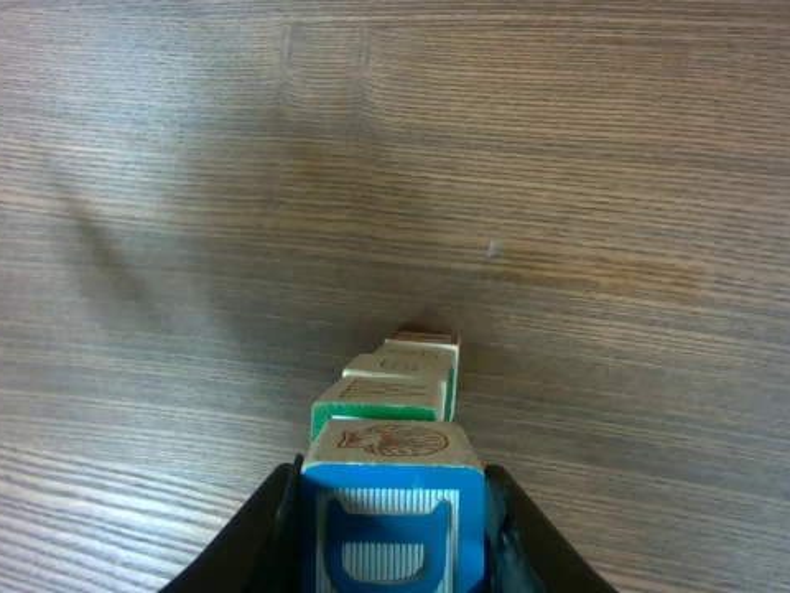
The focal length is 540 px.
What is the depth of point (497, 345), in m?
0.238
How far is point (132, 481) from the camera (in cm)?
26.7
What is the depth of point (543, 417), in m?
0.237
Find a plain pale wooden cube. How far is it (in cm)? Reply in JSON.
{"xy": [362, 397], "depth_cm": 12.4}
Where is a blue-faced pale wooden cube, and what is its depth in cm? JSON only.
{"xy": [392, 485], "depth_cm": 8.0}
